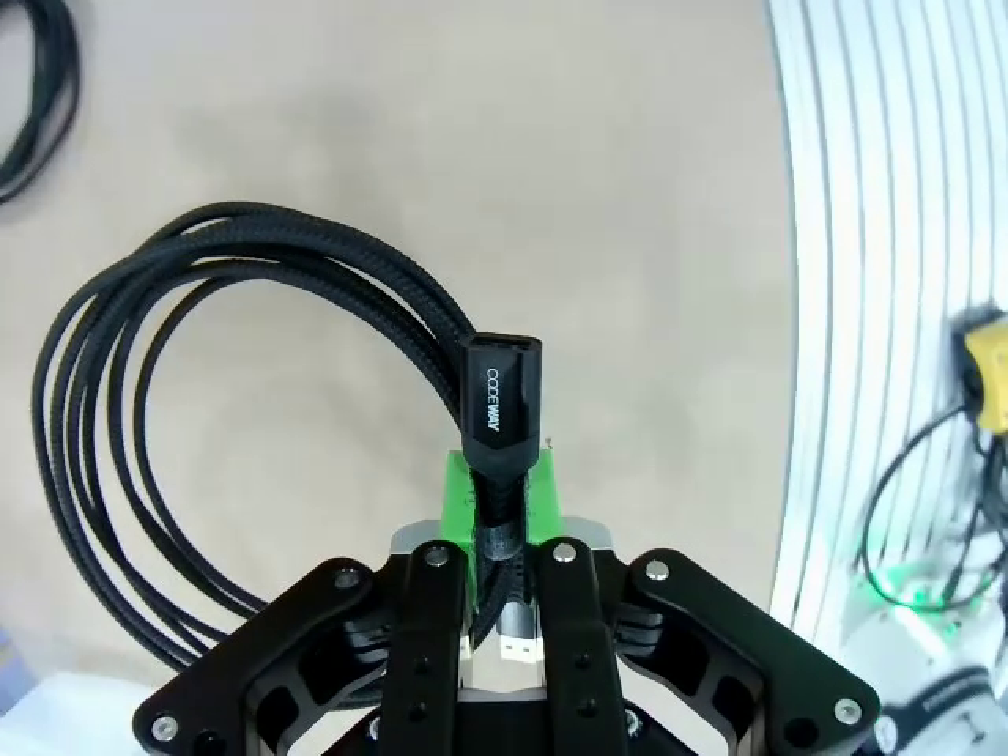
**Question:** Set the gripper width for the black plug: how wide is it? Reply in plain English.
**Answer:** About 17 mm, judging by the image.

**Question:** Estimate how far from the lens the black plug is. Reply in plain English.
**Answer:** Roughly 126 mm.

